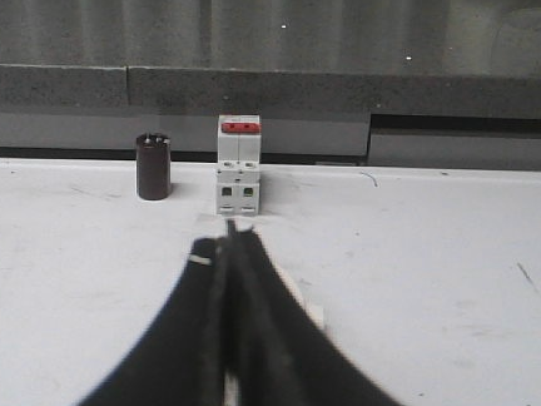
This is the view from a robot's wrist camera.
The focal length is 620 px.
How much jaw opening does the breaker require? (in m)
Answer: 0.034
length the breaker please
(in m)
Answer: 0.080
